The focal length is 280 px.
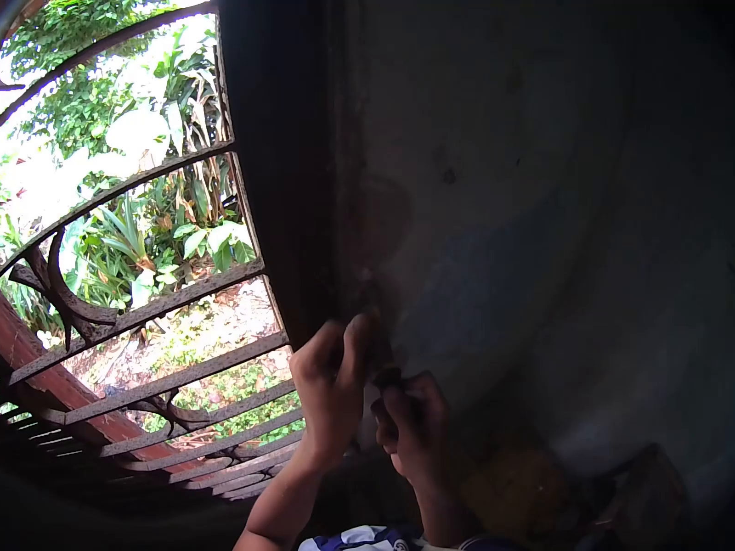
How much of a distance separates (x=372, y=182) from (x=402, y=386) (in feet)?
0.64

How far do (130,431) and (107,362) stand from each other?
2.28m

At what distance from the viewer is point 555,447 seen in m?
1.24

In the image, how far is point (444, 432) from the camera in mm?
257

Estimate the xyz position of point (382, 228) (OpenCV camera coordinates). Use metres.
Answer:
(0.013, -0.038, 0.226)

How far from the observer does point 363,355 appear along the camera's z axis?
0.802 ft

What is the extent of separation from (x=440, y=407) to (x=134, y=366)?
249.5cm

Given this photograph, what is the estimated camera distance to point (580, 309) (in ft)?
3.54

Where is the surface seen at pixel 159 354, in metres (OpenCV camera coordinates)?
(-1.673, 0.638, 1.753)

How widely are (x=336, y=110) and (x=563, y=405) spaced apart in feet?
5.90

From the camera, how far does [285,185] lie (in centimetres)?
22.0

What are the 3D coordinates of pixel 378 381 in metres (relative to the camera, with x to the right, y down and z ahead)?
(0.011, 0.101, 0.256)

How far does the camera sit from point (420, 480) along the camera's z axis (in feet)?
0.86

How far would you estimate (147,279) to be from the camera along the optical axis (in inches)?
66.74

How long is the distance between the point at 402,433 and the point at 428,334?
180 mm

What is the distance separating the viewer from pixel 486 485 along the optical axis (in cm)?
145.6

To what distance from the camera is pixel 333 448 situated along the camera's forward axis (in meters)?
0.23
